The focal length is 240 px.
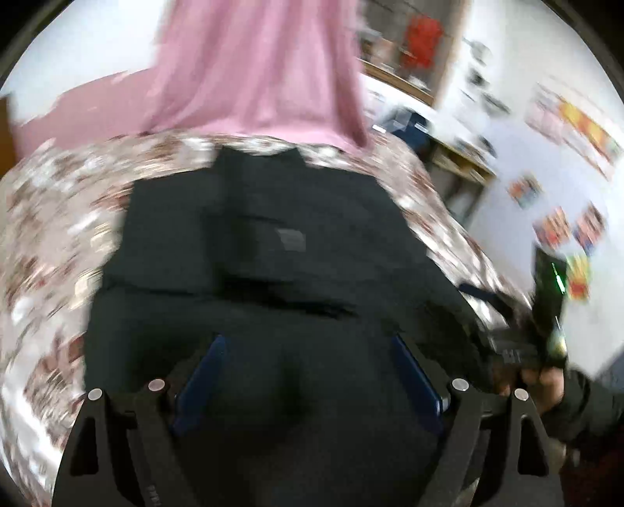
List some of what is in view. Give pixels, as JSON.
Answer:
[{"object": "large black garment", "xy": [273, 254]}, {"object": "floral bedspread", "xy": [59, 234]}]

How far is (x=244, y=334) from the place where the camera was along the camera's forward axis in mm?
177

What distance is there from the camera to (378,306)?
0.787ft

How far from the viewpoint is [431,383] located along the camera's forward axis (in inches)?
2.78

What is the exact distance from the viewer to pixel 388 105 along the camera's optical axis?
1.068 metres

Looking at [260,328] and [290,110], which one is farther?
[290,110]

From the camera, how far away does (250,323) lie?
0.610 feet

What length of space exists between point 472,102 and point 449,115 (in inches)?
12.99

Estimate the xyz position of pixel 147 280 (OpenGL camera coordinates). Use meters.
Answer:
(-0.145, -0.006, -0.183)

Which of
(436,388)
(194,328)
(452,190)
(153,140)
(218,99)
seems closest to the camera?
(436,388)

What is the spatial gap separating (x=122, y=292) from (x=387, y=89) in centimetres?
144.4

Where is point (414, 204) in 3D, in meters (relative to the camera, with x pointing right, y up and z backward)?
(0.379, 0.245, -0.775)

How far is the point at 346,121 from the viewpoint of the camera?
0.932m

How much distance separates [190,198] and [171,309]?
0.558 feet

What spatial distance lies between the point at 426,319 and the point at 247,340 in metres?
0.192

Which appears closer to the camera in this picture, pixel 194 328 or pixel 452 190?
pixel 194 328

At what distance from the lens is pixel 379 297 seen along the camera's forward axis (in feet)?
0.823

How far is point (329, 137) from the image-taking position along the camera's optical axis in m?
0.932
